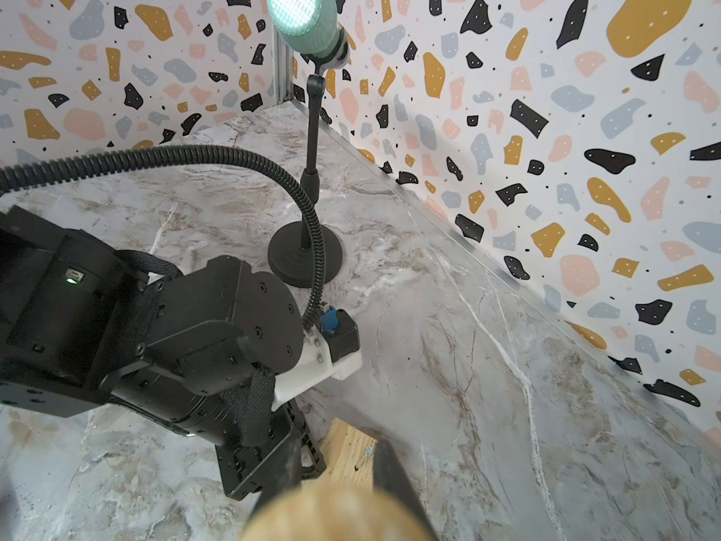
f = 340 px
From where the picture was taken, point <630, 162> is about 0.416 metres away.
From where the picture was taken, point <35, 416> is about 0.336 metres away.
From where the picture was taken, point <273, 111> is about 0.727 metres away.
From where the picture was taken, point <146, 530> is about 0.305 metres away.
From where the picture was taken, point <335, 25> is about 0.254 metres away.
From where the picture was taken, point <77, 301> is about 0.167 metres away.
